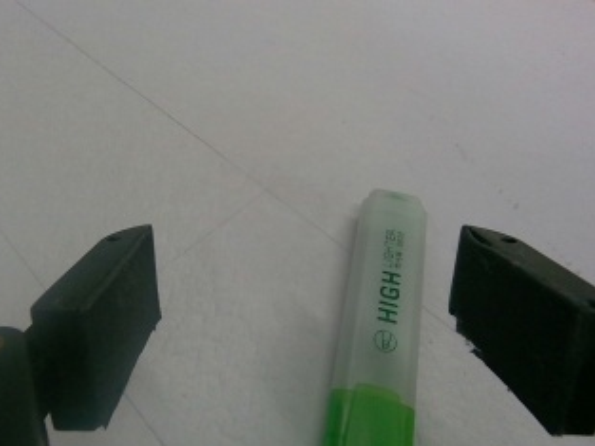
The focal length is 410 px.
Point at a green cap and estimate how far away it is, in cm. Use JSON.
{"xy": [369, 420], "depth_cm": 11.4}
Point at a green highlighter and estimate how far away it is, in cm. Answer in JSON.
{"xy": [373, 393], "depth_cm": 11.8}
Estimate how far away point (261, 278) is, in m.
0.157
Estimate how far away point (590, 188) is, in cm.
19.1
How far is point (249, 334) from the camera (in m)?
0.144
